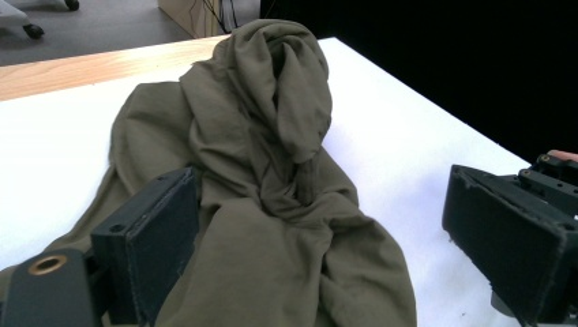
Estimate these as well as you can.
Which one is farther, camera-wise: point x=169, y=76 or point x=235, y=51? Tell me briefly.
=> Point x=169, y=76, it's more distant.
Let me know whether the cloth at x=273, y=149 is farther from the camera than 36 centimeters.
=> No.
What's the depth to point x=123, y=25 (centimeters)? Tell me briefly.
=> Roughly 157.2 centimeters.
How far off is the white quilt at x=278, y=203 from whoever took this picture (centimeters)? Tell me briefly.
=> I don't see any white quilt in this image.
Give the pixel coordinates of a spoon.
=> I can't see the spoon here.
